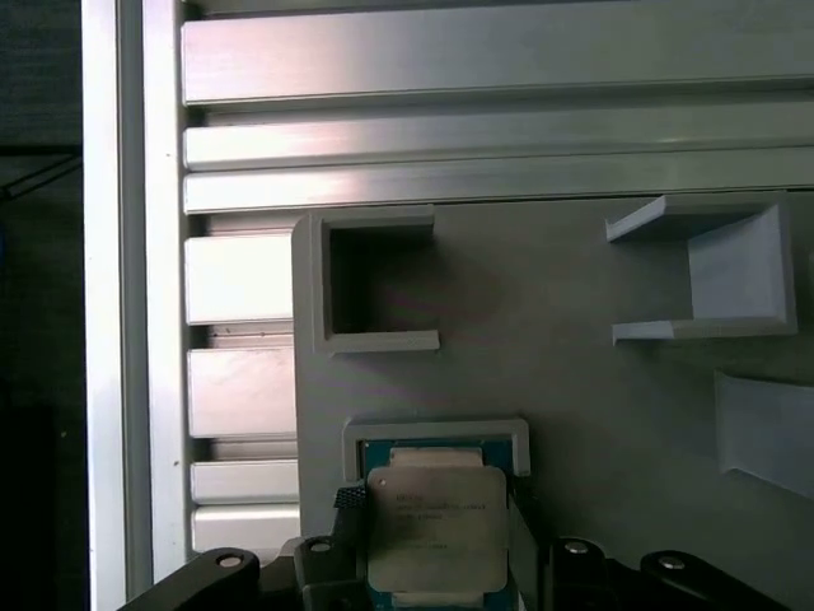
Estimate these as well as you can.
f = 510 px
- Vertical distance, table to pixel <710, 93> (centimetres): 0.0
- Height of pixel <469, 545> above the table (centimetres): 2.3
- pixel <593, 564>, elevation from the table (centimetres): 7.4
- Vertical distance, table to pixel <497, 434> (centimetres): 1.8
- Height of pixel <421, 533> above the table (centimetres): 2.3
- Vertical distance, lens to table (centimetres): 17.8
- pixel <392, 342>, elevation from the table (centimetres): 4.5
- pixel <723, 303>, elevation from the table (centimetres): 2.3
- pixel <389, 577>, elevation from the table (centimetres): 2.3
